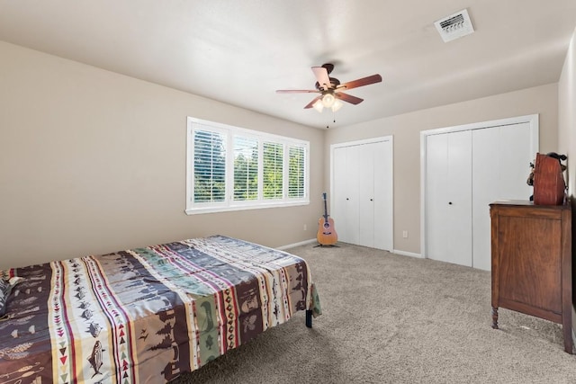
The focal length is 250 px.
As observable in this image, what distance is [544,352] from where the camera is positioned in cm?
183

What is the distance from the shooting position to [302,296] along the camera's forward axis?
212 centimetres

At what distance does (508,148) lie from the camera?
346 cm

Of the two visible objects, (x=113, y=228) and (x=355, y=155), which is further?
(x=355, y=155)

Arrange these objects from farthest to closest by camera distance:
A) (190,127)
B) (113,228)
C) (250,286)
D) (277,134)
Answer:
(277,134)
(190,127)
(113,228)
(250,286)

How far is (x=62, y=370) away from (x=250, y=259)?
136cm

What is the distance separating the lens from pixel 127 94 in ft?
9.51

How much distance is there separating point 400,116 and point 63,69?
15.4ft

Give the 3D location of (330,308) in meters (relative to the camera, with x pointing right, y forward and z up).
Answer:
(0.43, 2.54, -1.18)

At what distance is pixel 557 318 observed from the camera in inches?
74.8

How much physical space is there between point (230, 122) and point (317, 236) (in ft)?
9.05

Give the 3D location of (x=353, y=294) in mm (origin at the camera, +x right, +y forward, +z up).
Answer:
(746, 2857, -1174)

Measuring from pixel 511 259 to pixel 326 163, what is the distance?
12.6 feet

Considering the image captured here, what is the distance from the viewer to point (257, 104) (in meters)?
3.87

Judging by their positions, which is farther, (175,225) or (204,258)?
(175,225)

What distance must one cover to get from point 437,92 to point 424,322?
9.51ft

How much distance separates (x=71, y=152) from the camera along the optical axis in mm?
2562

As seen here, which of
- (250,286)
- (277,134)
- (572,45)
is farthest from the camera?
(277,134)

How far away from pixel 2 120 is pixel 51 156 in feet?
1.44

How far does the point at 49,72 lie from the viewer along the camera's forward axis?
2.45 m

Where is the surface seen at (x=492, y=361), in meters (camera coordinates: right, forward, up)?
(1.43, 1.74, -1.19)

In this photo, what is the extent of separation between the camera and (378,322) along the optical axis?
89.1 inches

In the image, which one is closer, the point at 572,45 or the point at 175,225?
the point at 572,45
